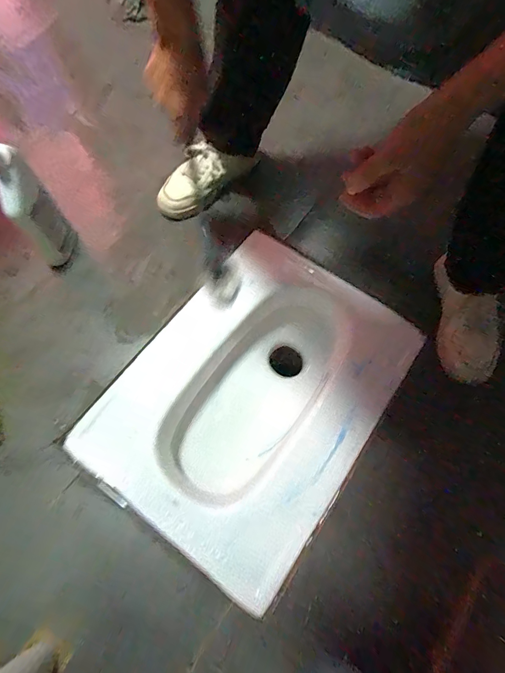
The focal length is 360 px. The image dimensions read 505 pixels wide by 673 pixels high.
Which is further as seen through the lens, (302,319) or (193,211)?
(302,319)

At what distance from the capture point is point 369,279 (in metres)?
0.737

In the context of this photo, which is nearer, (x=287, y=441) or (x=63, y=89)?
(x=287, y=441)

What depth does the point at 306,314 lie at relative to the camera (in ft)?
2.636

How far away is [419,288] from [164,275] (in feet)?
1.554

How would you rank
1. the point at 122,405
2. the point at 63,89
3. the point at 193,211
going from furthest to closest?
the point at 63,89, the point at 193,211, the point at 122,405

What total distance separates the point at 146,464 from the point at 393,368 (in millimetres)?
442

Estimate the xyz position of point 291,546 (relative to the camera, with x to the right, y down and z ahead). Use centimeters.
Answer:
(5.8, 31.1, 54.1)

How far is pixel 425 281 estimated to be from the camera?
26.26 inches

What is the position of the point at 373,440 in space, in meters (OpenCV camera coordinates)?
(0.197, 0.169, 0.593)

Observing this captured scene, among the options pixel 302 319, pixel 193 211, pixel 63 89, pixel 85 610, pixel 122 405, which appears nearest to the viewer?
pixel 85 610

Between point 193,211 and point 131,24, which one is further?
point 131,24

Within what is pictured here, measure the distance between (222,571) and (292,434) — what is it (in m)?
0.226

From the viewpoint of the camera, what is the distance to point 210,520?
56.0 centimetres

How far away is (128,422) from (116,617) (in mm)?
262

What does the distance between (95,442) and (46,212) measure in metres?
0.399

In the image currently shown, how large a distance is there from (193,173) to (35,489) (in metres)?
0.606

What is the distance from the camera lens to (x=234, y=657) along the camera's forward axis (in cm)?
47.3

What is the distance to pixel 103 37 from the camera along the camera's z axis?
0.916m

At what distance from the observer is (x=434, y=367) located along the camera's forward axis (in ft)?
1.978

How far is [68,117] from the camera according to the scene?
90.5cm

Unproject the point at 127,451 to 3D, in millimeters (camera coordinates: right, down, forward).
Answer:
(-202, 187, 591)

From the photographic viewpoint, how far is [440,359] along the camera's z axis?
1.983ft
